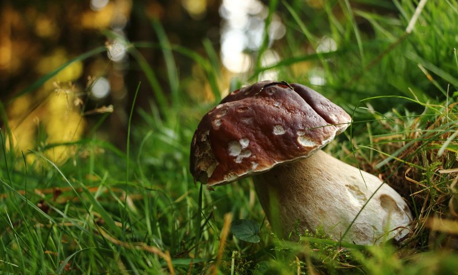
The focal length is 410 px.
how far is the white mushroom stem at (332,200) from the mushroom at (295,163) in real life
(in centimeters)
3.0
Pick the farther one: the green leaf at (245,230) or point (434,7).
point (434,7)
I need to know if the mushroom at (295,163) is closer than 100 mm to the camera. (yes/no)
no
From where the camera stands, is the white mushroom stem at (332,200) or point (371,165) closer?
white mushroom stem at (332,200)
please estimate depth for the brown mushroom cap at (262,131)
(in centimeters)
21.3
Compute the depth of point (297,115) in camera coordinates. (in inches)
8.5
